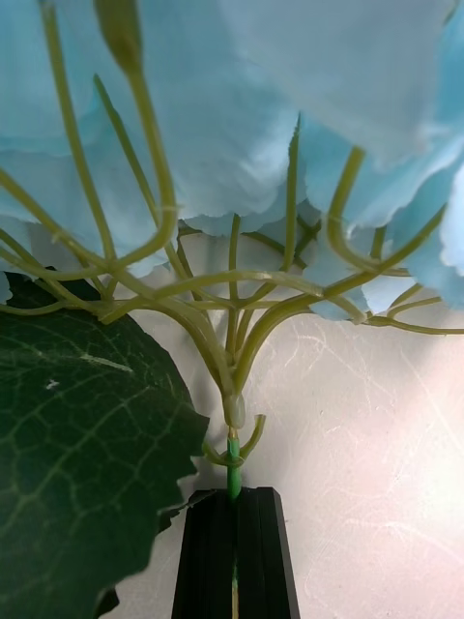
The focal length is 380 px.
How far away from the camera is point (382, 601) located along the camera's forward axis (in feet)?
0.387

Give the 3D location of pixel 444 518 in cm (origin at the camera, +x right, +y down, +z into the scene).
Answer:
(6.9, 6.6, 11.9)

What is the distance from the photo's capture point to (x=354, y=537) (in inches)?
4.54

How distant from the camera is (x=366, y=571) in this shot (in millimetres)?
117

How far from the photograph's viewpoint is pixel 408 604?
0.120 metres

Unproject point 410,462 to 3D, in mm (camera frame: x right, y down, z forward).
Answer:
(56, 47, 115)

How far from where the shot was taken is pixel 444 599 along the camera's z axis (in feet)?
0.399

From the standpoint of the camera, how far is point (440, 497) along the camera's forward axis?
11.8cm

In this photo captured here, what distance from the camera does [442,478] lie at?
0.117m

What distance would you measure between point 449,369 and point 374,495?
4.5 cm

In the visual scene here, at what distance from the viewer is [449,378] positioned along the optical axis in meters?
0.114

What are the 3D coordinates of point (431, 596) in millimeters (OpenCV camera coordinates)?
(66, 92, 121)

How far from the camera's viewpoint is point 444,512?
0.119 metres
